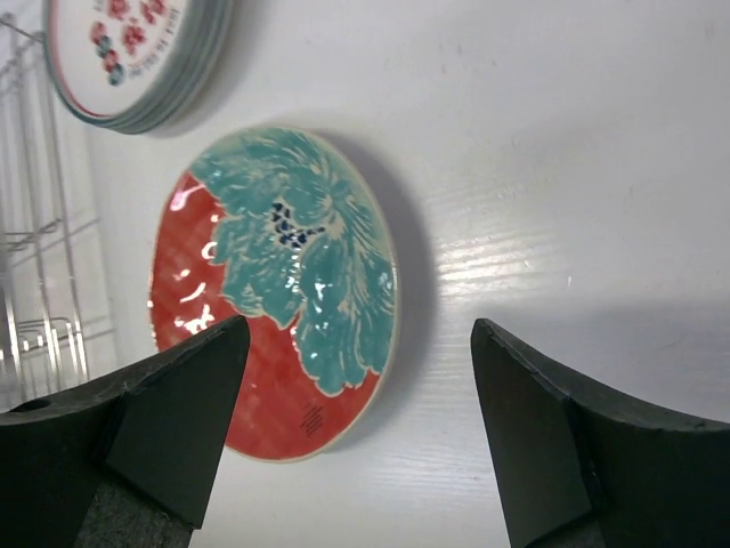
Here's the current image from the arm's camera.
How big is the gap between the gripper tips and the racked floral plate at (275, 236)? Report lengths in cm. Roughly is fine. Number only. 17
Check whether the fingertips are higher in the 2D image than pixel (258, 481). yes
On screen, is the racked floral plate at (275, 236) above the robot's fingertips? yes
